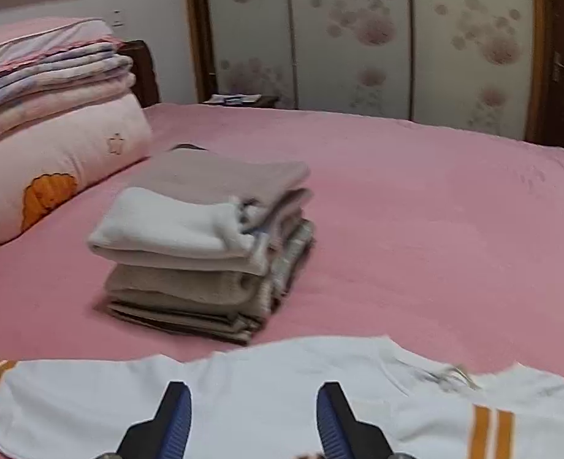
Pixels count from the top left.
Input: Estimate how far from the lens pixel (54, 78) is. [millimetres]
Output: roughly 746 millimetres
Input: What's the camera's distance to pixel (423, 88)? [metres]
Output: roughly 1.97 metres
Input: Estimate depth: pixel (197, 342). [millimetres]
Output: roughly 439 millimetres
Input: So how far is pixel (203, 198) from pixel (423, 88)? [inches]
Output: roughly 76 inches
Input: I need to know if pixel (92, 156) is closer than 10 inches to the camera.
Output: no
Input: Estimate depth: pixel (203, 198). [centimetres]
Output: roughly 47 centimetres
